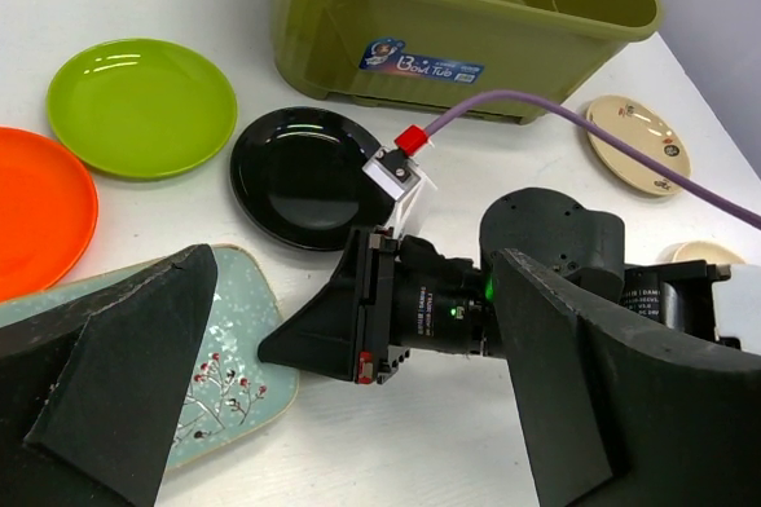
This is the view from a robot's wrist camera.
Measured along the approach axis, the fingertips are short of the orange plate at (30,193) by 16.1 centimeters.
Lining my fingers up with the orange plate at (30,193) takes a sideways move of 25.2 centimeters to the left.
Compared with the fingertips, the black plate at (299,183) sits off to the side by 5.9 centimeters to the left.
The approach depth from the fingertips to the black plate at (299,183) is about 21.9 centimeters.
